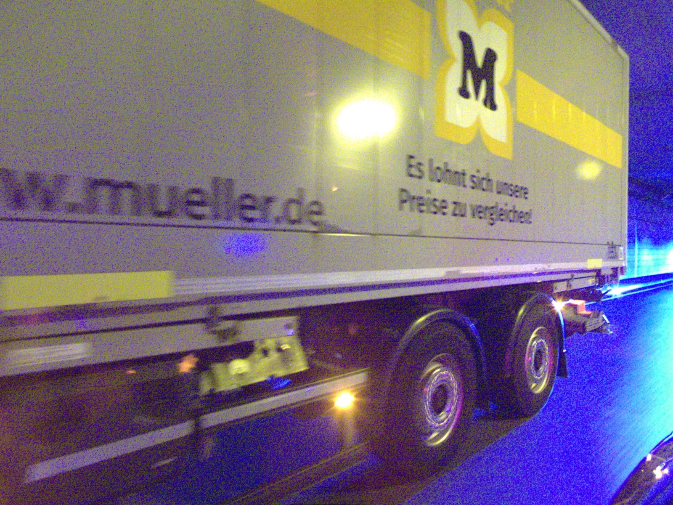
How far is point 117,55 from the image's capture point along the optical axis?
125 centimetres

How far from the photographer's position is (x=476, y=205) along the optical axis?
286cm

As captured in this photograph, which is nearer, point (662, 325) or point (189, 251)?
point (189, 251)

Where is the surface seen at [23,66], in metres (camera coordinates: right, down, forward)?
(-0.88, -0.50, 1.15)

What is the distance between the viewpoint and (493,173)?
293cm

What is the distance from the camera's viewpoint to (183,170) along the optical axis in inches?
56.9

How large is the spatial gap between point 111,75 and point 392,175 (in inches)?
60.1

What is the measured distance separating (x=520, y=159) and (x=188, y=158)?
2.84 metres

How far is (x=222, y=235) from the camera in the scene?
63.0 inches

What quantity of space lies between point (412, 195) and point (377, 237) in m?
0.34

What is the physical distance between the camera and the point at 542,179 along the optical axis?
368cm

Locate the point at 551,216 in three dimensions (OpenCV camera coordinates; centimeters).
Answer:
(195, -31, 384)

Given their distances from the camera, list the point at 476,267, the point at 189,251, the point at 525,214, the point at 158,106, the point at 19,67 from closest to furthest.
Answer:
1. the point at 19,67
2. the point at 158,106
3. the point at 189,251
4. the point at 476,267
5. the point at 525,214

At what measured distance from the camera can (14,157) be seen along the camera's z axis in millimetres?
1132

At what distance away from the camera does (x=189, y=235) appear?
149 centimetres

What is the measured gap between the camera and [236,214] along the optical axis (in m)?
1.64

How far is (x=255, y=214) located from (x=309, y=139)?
0.41 m

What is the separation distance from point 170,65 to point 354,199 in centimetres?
99

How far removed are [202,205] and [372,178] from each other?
3.15ft

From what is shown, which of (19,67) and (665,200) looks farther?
(665,200)

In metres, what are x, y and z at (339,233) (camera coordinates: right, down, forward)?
(0.01, -0.09, 1.99)

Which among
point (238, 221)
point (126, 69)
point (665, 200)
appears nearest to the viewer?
point (126, 69)

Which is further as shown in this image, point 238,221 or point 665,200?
point 665,200
